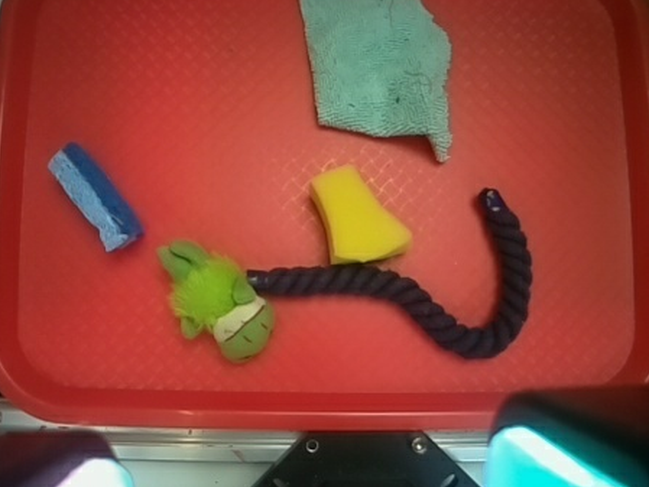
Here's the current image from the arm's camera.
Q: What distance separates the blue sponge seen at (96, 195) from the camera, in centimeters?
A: 25.0 cm
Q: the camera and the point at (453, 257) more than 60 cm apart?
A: nope
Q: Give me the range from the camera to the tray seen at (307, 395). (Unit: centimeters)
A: 26.1 cm
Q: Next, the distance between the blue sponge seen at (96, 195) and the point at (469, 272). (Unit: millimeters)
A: 210 mm
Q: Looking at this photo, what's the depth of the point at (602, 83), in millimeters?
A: 294 mm
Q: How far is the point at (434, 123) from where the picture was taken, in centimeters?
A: 27.7 cm
